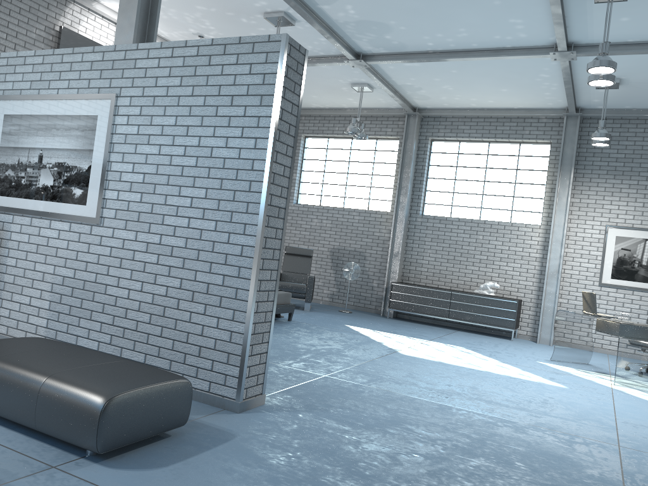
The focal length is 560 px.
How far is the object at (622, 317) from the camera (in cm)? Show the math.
Edges: (611, 316), (631, 318)
Physical span ≈ 23.5 cm
Apparent span = sqrt((631 - 611)^2 + (318 - 316)^2) = 20 px
Depth = focal length * physical span / apparent span = 560 * 23.5 / 20 = 658.0 cm
